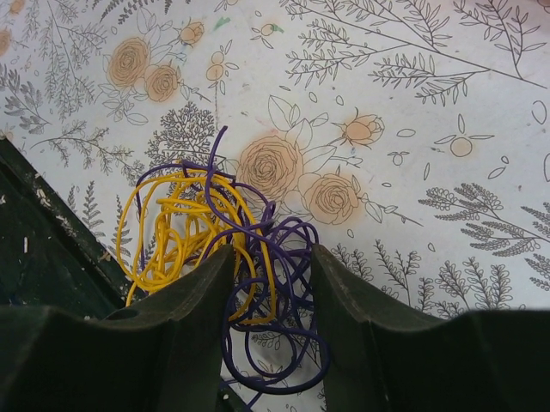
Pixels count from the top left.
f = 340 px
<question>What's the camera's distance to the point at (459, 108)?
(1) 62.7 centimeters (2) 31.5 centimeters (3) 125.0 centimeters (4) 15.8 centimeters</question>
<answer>4</answer>
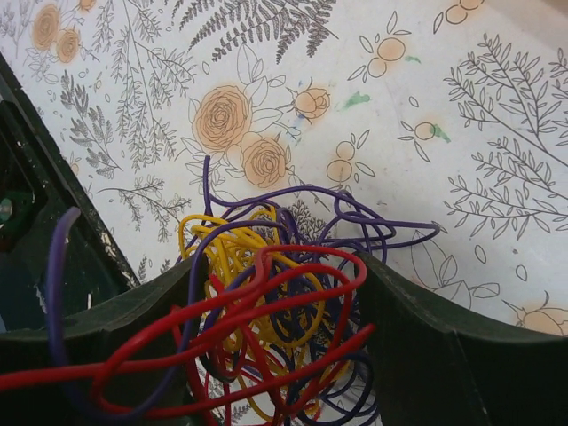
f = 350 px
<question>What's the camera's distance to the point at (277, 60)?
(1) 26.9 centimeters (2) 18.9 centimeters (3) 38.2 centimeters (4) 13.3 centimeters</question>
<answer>2</answer>
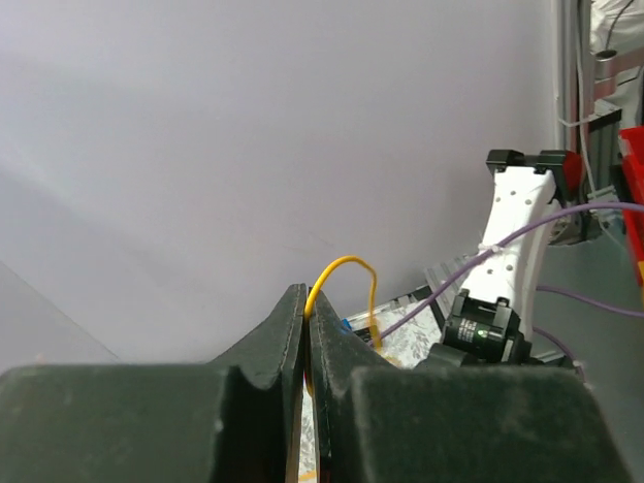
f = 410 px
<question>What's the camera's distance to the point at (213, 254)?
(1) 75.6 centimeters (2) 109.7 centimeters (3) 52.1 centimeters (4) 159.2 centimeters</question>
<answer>1</answer>
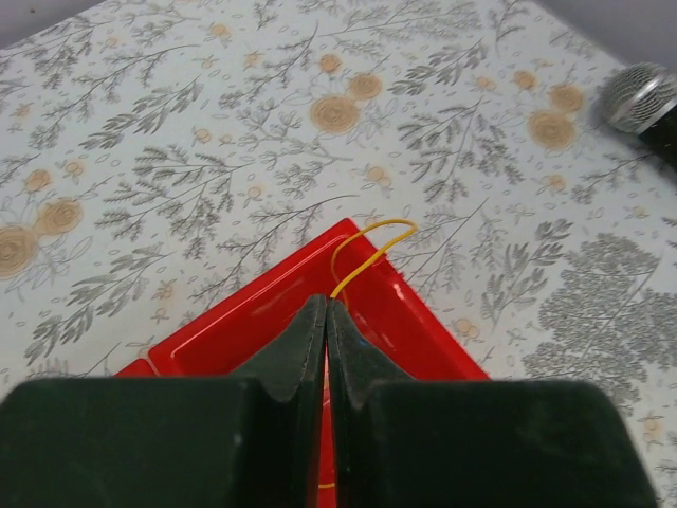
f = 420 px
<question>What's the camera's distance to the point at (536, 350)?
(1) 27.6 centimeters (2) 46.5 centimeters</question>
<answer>1</answer>
